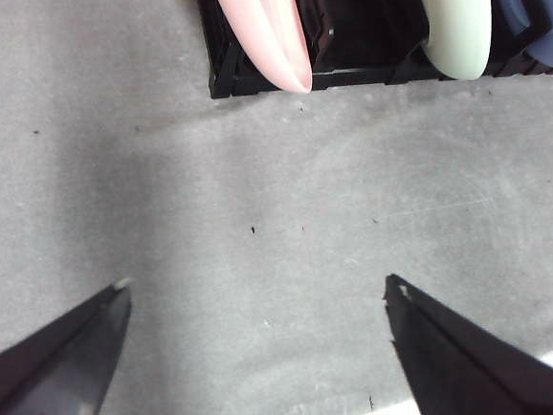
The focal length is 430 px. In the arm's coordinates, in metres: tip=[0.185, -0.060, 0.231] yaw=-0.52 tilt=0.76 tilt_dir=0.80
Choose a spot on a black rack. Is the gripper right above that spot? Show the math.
Black rack: pixel (364, 23)
Where the gripper would land: (193, 331)
Error right in the image ≈ 0.146 m
Error up in the image ≈ 0.283 m
Image right, in the arm's axes = (cos(yaw), sin(yaw)) = (cos(-0.52), sin(-0.52)) = (0.868, -0.497)
Image up, in the arm's axes = (-sin(yaw), cos(yaw)) = (0.497, 0.868)
Move = error right · image right + error up · image up = 0.146 · (0.868, -0.497) + 0.283 · (0.497, 0.868) = (0.267, 0.173) m
Target = tip + move = (0.185, -0.060) + (0.267, 0.173) = (0.452, 0.113) m
Length of the move = √(0.267² + 0.173²) = 0.318 m
Lined up (within 0.02 m)? 0.318 ≥ 0.02, so no
